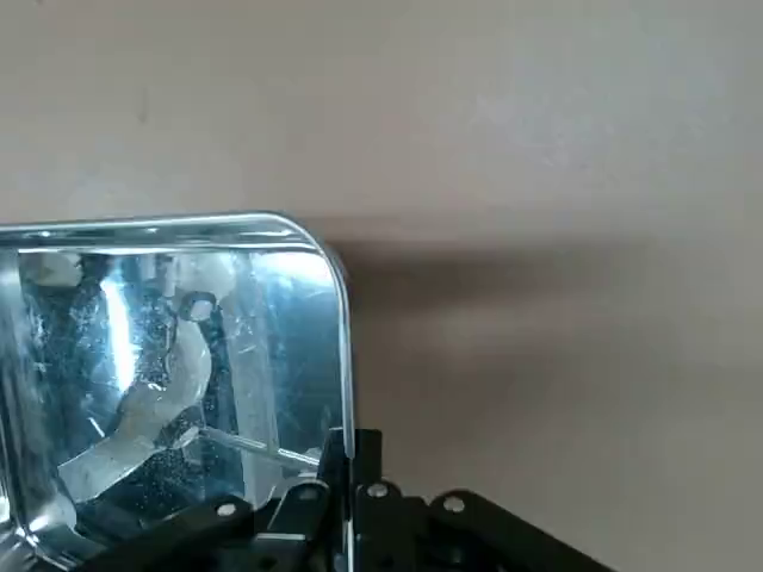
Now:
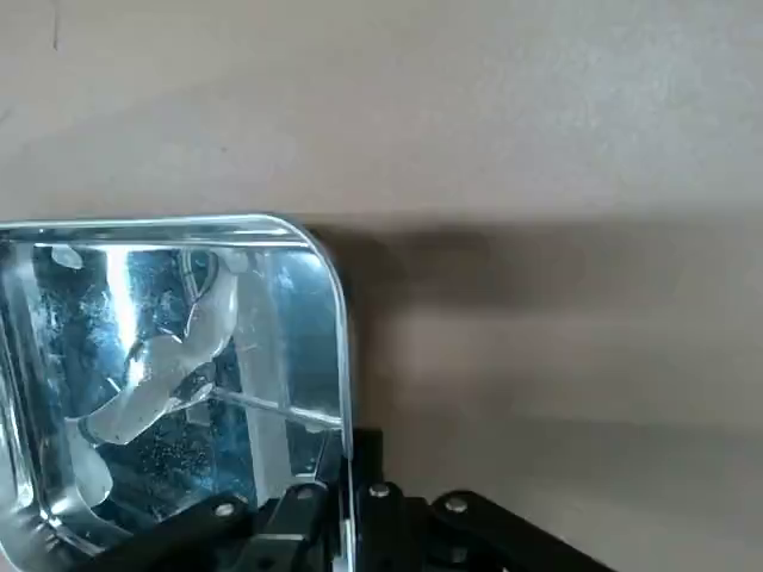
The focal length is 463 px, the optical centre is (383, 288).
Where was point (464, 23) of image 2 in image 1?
[442, 112]
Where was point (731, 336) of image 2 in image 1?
[612, 304]
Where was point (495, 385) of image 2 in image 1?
[471, 346]
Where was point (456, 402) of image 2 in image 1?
[445, 360]
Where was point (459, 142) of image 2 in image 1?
[441, 187]
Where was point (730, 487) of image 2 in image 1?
[618, 399]
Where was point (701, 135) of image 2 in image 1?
[586, 184]
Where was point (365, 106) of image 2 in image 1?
[377, 163]
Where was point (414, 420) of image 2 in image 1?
[416, 376]
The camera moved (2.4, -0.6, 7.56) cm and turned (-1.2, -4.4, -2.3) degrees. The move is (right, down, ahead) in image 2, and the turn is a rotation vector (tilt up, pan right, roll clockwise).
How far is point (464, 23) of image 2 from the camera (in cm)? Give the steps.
In image 1: (442, 112)
Lens distortion: small
With the camera's turn undone = (442, 112) rotated by (1.2, 4.4, 2.3) degrees = (487, 102)
Disparity in y = 102 − 23 = 79 px
Pixels from centre = 102 − 288 = -186 px
Depth = (focal length × move down − pixels from centre × move ahead) / disparity = (463 × (-0.6) − (-186) × 7.56) / 79 = (-277.8 − (-1406.16)) / 79 = 1128.36 / 79 = 14.3 cm
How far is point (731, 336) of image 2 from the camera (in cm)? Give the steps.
In image 1: (612, 304)
Lens distortion: small
With the camera's turn undone = (612, 304) rotated by (1.2, 4.4, 2.3) degrees = (657, 305)
Disparity in x = 657 − 731 = -74 px
Pixels from centre = 657 − 383 = 274 px
Depth = (focal length × move right − pixels from centre × move ahead) / disparity = (463 × 2.4 − 274 × 7.56) / (-74) = (1111.2 − 2071.44) / (-74) = -960.24 / (-74) = 13.0 cm
